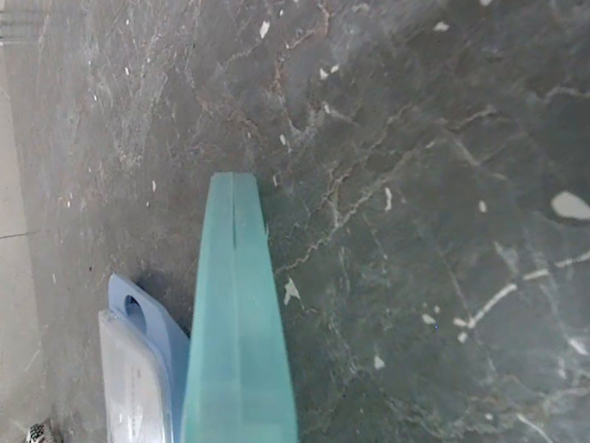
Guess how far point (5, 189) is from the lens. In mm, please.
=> 771
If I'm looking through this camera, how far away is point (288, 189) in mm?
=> 210
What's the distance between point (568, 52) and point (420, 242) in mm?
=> 59
